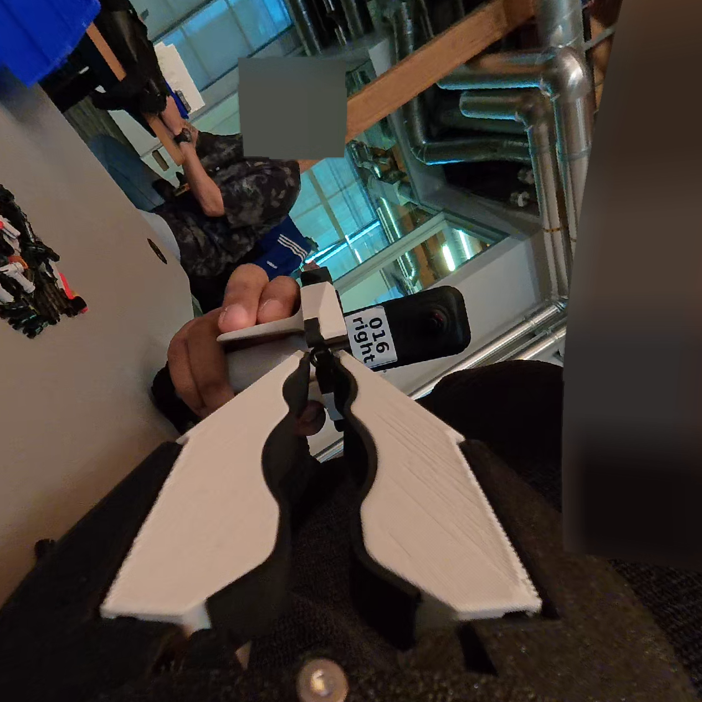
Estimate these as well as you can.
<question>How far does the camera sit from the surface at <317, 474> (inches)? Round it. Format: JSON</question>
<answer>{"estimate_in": 14}</answer>
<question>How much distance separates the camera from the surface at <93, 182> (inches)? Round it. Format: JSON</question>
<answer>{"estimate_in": 19}</answer>
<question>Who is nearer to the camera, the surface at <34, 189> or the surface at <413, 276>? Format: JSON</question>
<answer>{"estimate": "surface at <34, 189>"}</answer>
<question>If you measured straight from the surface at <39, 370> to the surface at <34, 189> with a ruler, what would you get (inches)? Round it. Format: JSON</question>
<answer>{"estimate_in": 7}</answer>
